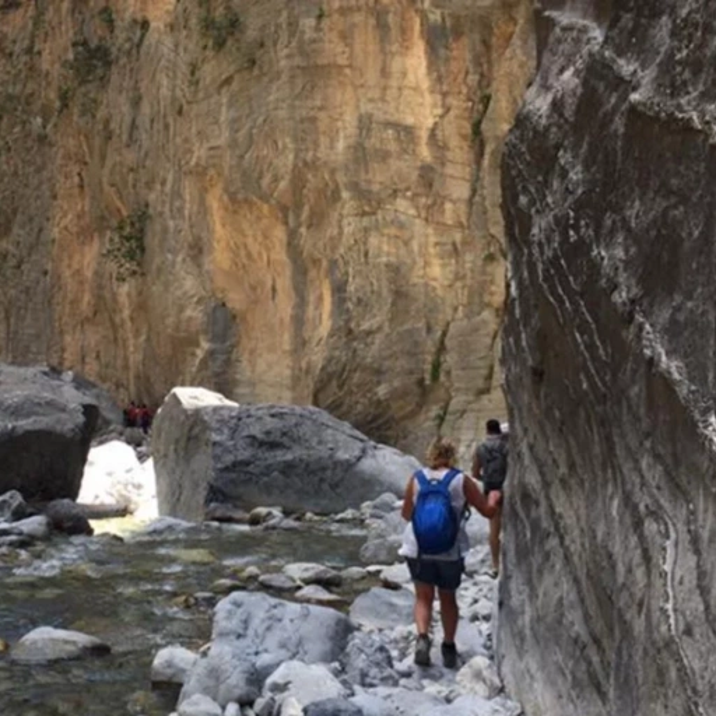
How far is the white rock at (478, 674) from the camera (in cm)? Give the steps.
Edge pixels: (454, 680), (500, 680)
Actual span ~ 24.3 cm
Span in pixels = 500 - 454 = 46 px
Focal length ~ 1150 px
Distance from the camera = focal length * actual span / span in pixels = 1150 * 24.3 / 46 = 607.5 cm
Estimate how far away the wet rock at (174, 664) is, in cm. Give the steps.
Edge pixels: (151, 660), (198, 660)
Actual span ~ 27.8 cm
Span in pixels = 198 - 151 = 47 px
Distance from the camera = focal length * actual span / span in pixels = 1150 * 27.8 / 47 = 680.2 cm
